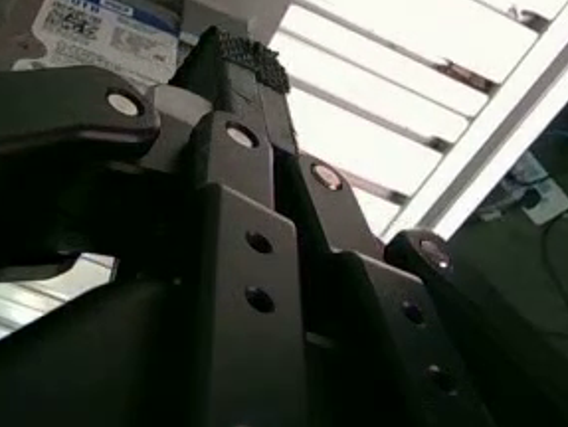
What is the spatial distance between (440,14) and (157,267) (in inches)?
12.04

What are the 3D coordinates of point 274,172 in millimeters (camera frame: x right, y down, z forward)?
(-2, -7, 136)

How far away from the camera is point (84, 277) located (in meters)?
0.474

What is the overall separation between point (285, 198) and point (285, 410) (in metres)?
0.058

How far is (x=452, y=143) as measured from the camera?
433mm

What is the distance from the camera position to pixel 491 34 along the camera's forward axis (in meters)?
0.392

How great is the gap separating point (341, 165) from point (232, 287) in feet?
1.151

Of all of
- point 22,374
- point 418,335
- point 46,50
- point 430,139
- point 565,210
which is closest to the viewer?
point 22,374

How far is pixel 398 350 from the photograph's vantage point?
93mm

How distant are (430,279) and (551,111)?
325 mm

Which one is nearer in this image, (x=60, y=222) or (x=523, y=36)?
(x=60, y=222)

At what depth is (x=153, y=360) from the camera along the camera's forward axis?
0.083 m

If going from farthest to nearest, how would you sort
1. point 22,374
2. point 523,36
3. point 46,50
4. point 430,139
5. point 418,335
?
point 430,139 > point 523,36 > point 46,50 > point 418,335 > point 22,374

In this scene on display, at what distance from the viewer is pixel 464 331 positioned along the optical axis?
0.118m

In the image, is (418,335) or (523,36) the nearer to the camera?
(418,335)

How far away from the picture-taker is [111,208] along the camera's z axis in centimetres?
11.2

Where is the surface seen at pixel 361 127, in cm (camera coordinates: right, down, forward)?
(4.0, -4.6, 42.0)

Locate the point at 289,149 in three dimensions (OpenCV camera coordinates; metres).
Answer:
(0.001, -0.011, 0.137)

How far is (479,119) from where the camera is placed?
16.60 inches

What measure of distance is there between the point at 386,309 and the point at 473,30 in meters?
0.317

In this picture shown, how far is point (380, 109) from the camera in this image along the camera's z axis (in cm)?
41.5

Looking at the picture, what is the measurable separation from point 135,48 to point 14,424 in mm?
262
